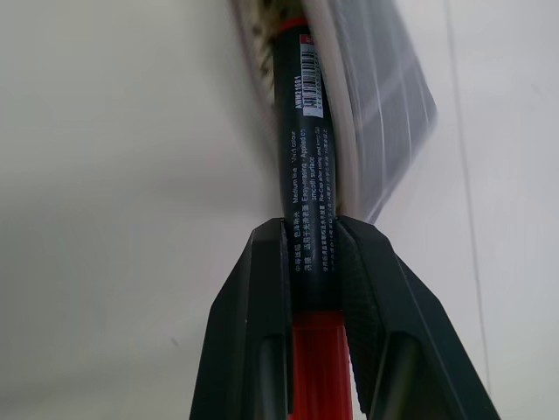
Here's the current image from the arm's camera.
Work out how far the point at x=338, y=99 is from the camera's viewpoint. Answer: Somewhere near 99 mm.
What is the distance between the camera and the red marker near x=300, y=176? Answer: Depth: 93 mm.
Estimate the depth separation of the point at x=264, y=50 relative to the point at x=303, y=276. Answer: 27 mm, approximately.
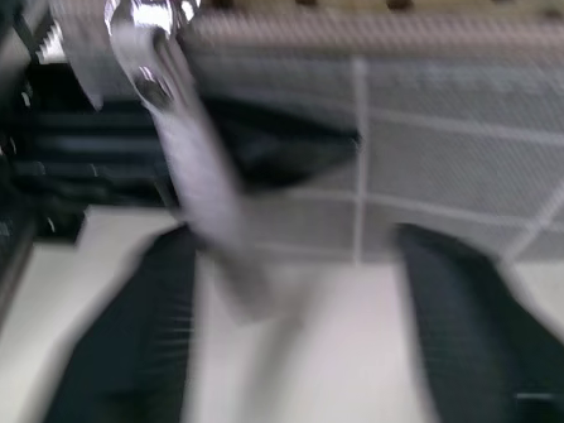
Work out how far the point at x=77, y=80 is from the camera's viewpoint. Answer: Somewhere near 109 mm.
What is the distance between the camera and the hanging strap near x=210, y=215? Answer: Depth: 99 mm.
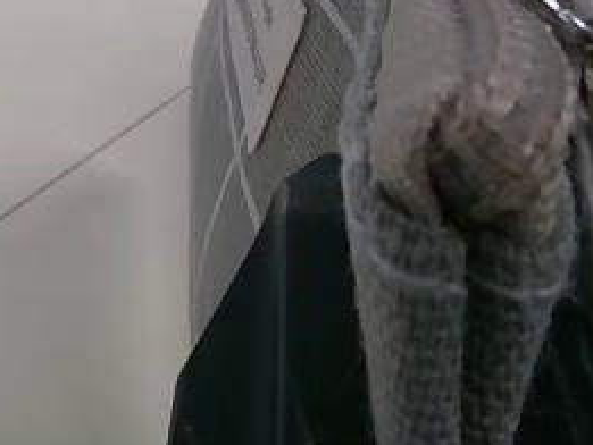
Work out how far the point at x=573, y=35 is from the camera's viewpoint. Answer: Somewhere near 63 mm.
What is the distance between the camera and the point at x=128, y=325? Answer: Depth: 226 mm.
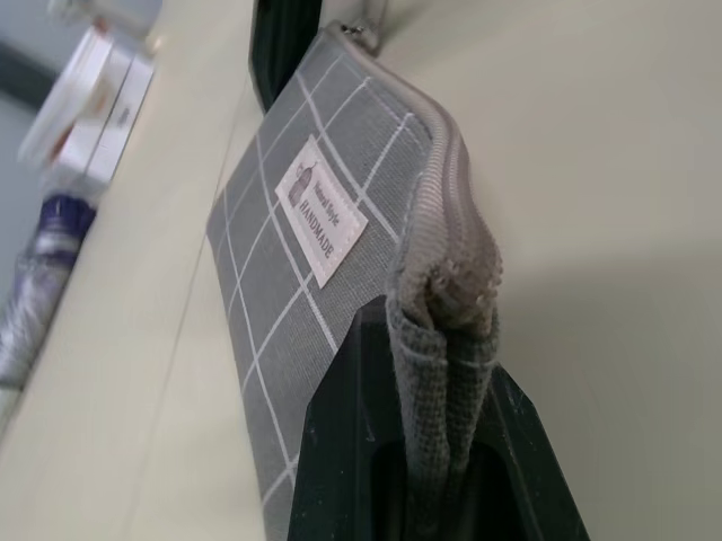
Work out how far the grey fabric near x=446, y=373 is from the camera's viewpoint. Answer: Somewhere near 56 mm.
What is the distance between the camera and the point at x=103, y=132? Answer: Depth: 527 mm.
